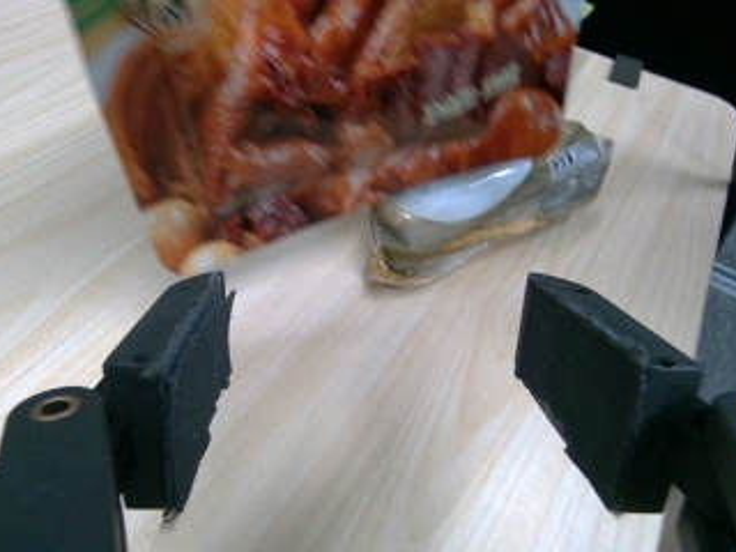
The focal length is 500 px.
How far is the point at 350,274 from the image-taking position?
0.222 metres

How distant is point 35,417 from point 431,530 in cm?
13.4

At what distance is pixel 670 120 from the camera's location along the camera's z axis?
35.4 cm

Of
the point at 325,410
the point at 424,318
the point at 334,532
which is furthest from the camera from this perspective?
the point at 424,318

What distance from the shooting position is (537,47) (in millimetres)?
204

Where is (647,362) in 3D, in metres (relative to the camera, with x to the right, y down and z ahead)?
(0.039, 0.012, 0.072)

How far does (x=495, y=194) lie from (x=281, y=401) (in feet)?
0.423

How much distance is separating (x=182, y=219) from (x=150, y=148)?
0.084 feet

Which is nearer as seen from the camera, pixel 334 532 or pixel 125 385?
pixel 125 385

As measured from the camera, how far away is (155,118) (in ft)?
0.472

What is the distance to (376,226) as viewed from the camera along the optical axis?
0.217 m

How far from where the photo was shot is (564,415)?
91mm

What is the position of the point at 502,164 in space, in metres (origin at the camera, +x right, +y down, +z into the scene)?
(0.059, -0.049, 0.226)

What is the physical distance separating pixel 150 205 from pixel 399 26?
10.2 cm

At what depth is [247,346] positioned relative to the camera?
0.192 meters

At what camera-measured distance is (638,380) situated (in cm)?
7.2

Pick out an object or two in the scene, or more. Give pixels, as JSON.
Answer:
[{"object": "clear-wrapped pastry pack", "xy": [488, 208]}]

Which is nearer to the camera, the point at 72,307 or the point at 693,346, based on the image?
the point at 72,307
